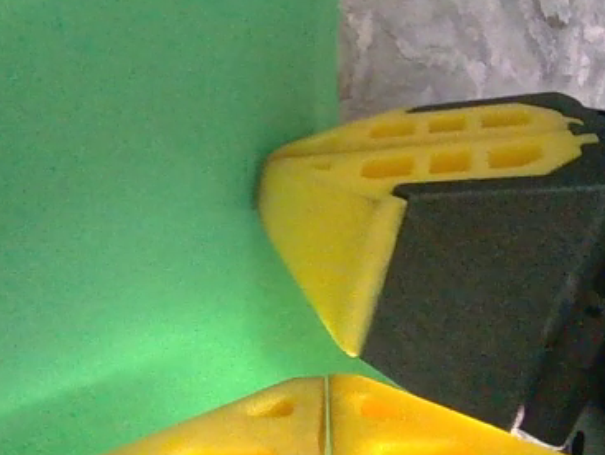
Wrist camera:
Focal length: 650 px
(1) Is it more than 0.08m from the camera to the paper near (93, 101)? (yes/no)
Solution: Yes
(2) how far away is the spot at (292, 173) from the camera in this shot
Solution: Roughly 0.130m
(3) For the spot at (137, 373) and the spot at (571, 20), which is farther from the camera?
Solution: The spot at (571, 20)
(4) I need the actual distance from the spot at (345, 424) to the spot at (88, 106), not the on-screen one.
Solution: Roughly 0.066m
